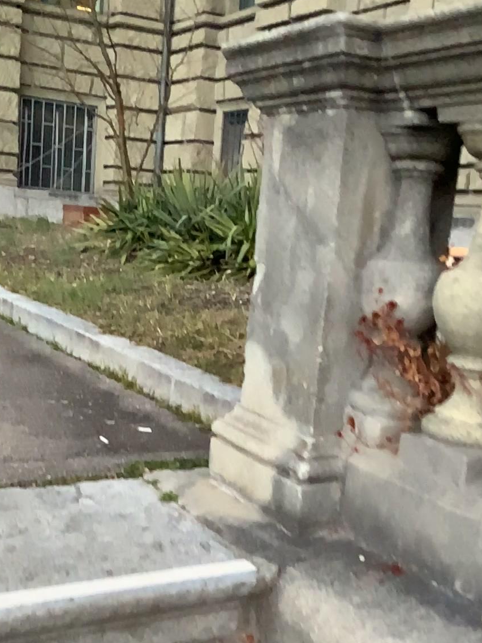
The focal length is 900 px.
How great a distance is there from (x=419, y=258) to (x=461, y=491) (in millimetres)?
531

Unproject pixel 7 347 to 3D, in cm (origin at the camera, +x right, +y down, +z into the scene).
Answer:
(-101, 11, 389)

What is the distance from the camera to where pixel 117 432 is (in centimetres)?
264

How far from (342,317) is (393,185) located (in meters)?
0.30

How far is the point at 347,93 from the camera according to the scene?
189cm

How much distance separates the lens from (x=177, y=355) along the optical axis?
345cm

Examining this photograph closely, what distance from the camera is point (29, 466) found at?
7.43ft

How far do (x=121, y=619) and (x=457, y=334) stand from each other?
2.72ft

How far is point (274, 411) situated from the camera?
207cm

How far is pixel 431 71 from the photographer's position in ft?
5.59

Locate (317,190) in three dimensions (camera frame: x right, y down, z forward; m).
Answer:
(0.17, -0.29, 1.99)

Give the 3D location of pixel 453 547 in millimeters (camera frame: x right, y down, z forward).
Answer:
(393, 418, 1651)

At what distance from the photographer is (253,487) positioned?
6.86ft

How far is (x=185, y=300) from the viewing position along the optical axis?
445cm

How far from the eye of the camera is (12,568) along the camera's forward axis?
1655 millimetres
